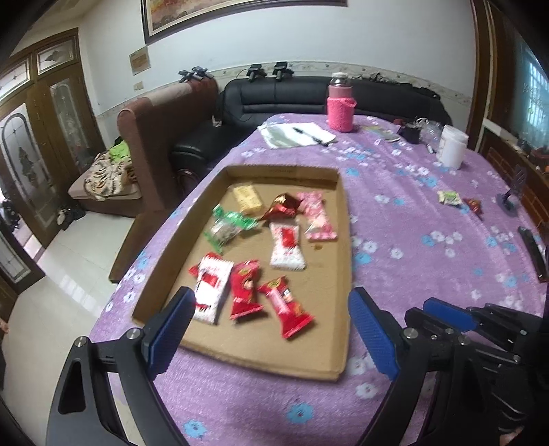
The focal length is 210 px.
how far is the point at (323,405) from the white-and-red bar at (286,249) in real life
(in centimeters)
17.5
Which object lies further away from the lens, the white-and-red bar at (286,249) or the point at (323,405)?
white-and-red bar at (286,249)
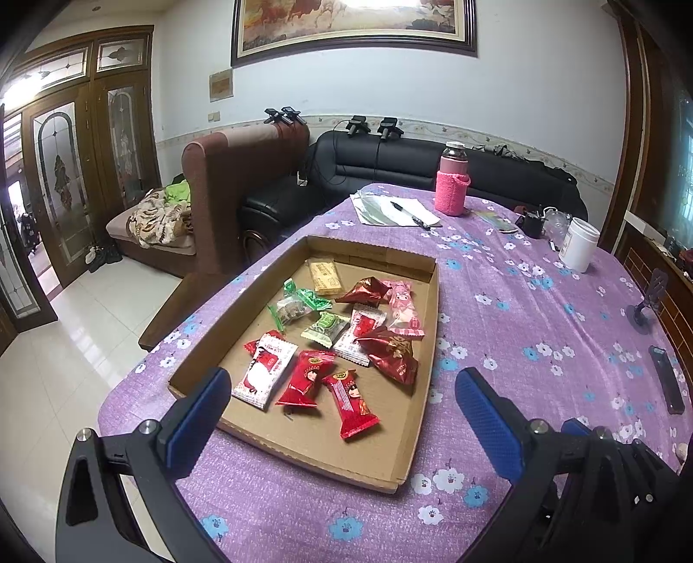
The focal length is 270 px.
how far is the point at (341,480) from the point at (442,289) in real life
(in centimeters)
29.4
Which object lies further away from the lens, the snacks at (329,338) or the point at (341,480)?
snacks at (329,338)
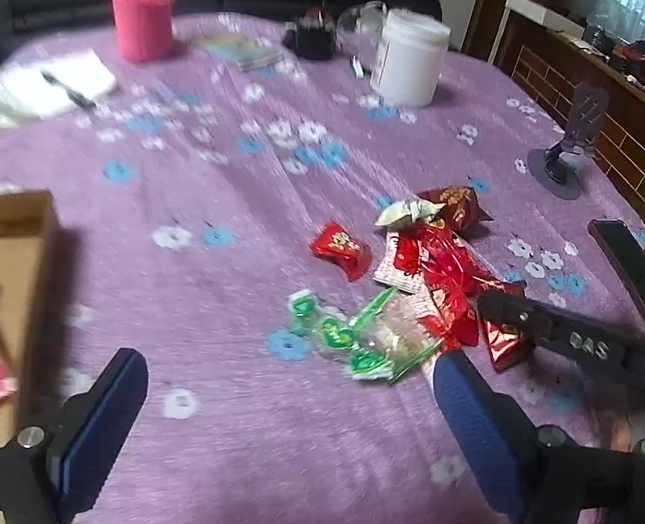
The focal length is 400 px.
how far is the point at (270,407) from the purple flowered tablecloth at (231,210) in real life
(in centimeters)
14.9
Which object lies further away from the lens, the dark phone at (625,262) or the white tub at (409,58)?
white tub
